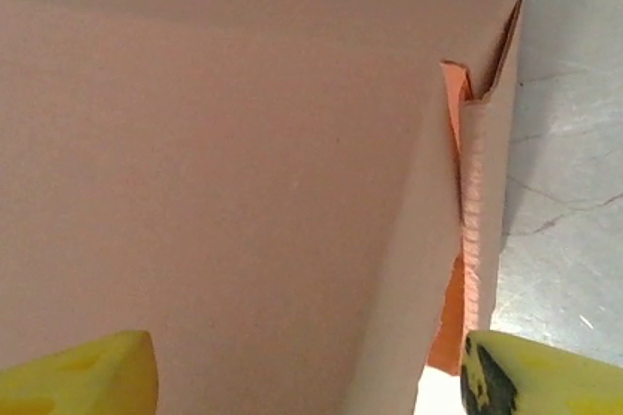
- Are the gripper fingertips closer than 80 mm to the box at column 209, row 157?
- yes
